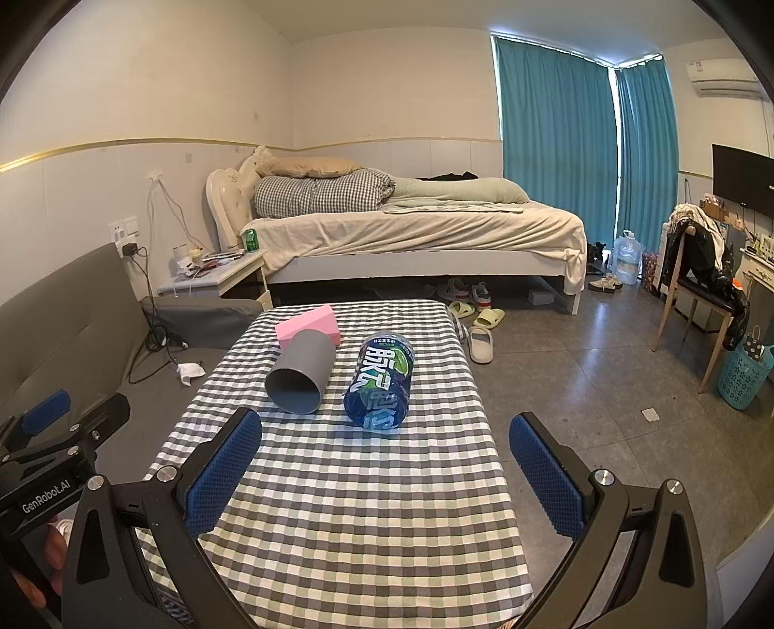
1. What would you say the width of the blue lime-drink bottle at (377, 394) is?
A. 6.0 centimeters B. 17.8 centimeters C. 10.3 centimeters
A. 6.0 centimeters
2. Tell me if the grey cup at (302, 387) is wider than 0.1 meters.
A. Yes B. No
B. No
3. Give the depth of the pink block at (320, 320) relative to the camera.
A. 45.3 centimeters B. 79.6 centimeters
A. 45.3 centimeters
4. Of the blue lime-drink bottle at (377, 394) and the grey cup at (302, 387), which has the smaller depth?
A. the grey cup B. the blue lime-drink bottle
B. the blue lime-drink bottle
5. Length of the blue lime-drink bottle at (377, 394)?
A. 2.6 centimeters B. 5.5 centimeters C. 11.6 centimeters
C. 11.6 centimeters
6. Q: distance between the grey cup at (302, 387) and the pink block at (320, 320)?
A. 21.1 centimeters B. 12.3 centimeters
B. 12.3 centimeters
